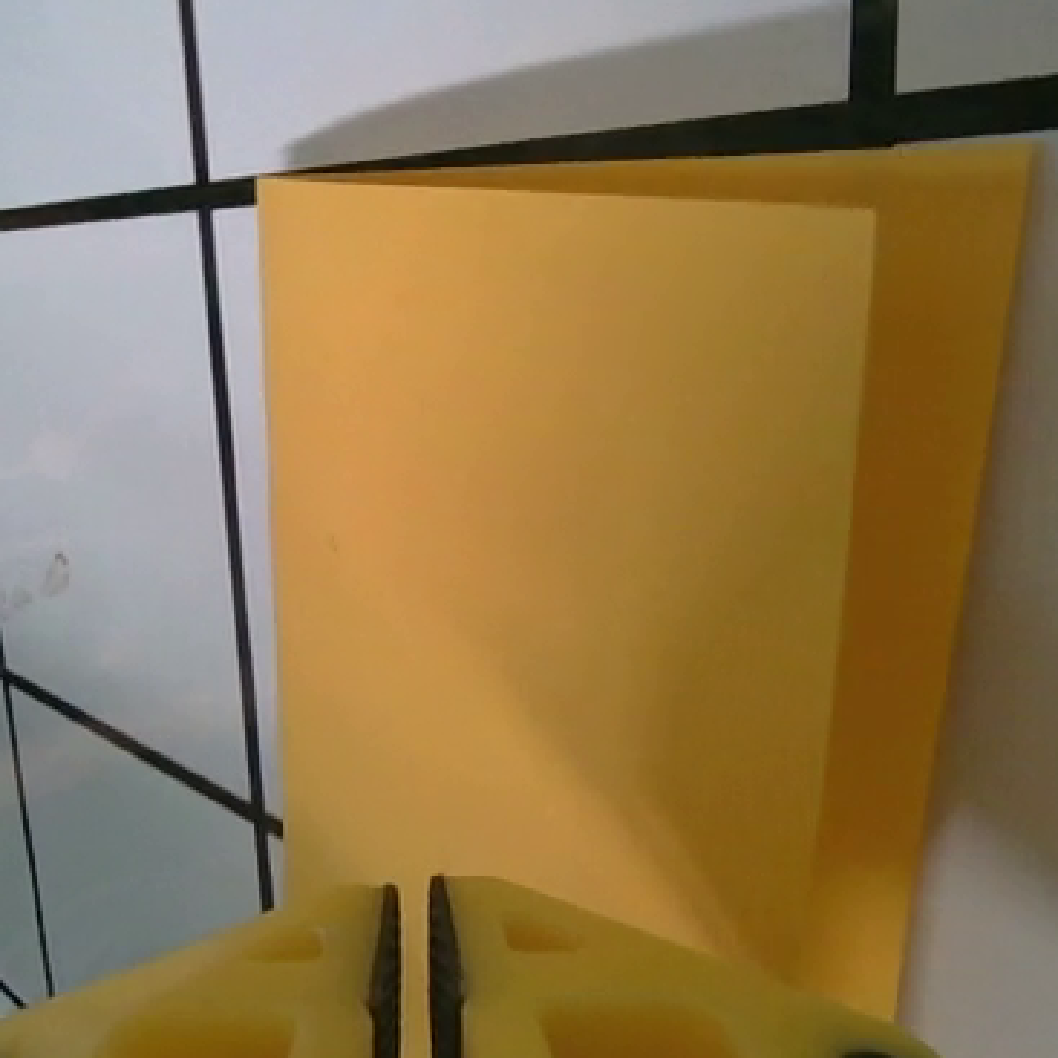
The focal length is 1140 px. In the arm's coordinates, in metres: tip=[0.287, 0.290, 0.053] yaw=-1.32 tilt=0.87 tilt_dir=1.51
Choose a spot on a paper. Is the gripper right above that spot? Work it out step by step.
Paper: at (566, 566)
Where the gripper would land: (612, 833)
Error right in the picture ≈ -0.006 m
Error up in the picture ≈ 0.025 m
Picture right, in the arm's axes = (cos(yaw), sin(yaw)) = (cos(-1.32), sin(-1.32)) = (0.248, -0.969)
Picture up, in the arm's axes = (-sin(yaw), cos(yaw)) = (0.969, 0.248)
Move = error right × picture right + error up × picture up = -0.006 × (0.248, -0.969) + 0.025 × (0.969, 0.248) = (0.023, 0.012) m
Goal = tip + move = (0.287, 0.290) + (0.023, 0.012) = (0.310, 0.302) m
Distance to move = √(0.023² + 0.012²) = 0.026 m
Lined up (within 0.02 m)? 0.026 ≥ 0.02, so no
